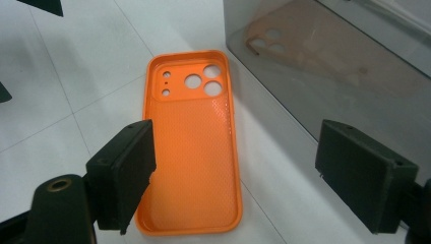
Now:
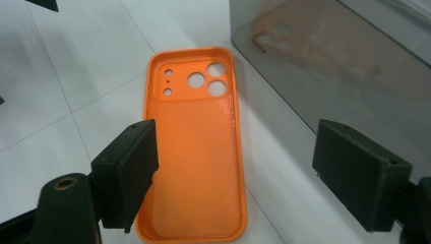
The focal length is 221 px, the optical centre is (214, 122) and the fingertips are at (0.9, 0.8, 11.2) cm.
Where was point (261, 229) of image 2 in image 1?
[256, 219]
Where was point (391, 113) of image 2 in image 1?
[379, 111]
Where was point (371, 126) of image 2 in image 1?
[361, 123]
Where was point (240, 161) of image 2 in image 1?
[235, 156]
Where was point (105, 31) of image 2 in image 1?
[106, 36]
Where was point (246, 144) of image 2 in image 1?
[241, 141]
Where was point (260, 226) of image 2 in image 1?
[255, 216]
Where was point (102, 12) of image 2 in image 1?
[103, 19]
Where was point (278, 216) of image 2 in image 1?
[272, 207]
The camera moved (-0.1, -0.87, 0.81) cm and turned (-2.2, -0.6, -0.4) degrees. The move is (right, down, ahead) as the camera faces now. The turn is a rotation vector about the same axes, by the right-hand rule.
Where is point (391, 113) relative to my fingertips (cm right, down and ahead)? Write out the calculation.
Match in image 1: (379, 111)
Lens distortion: small
Corrected for the turn = (379, 111) rotated by (2.2, 0.6, 0.4) degrees = (383, 104)
Shift in y = 104 - 113 = -9 px, too small to triangulate
Estimated depth ~ 17.1 cm
Right of the camera ~ 13.9 cm
Down from the camera ~ -0.7 cm
From the fingertips = (right, down, depth) - fingertips = (13.9, -0.7, 17.1) - (0.9, 0.8, 11.2) = (13.0, -1.5, 5.9) cm
Between the fingers? no
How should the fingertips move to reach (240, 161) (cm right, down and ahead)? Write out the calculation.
Match in image 1: (235, 156)
Lens distortion: small
Corrected for the turn = (235, 156) rotated by (2.2, 0.6, 0.4) degrees = (237, 148)
Shift in y = 148 - 161 = -13 px
Pixels from centre = 148 - 122 = 26 px
Depth = (focal length * move down - pixels from centre * move ahead) / shift = (221 * (-0.87) - 26 * 0.81) / (-13) = (-192.27 - 21.06) / (-13) = -213.33 / (-13) = 16.4 cm
Right of the camera = (x - centre x) * depth / focal length = (240 - 214) * 16.4 / 221 = 1.9 cm
Down from the camera = (y - centre y) * depth / focal length = (161 - 122) * 16.4 / 221 = 2.9 cm
From the fingertips = (right, down, depth) - fingertips = (1.9, 2.9, 16.4) - (0.9, 0.8, 11.2) = (1.0, 2.1, 5.2) cm
Between the fingers? no
